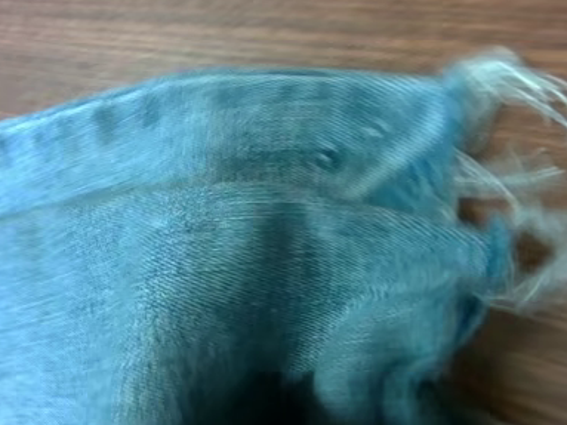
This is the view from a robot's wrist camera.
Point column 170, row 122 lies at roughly 127 millimetres from the camera.
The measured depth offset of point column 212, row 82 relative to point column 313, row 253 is 23 millimetres.
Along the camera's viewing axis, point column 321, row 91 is 109 millimetres out.
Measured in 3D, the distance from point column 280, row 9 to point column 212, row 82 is 25 millimetres.
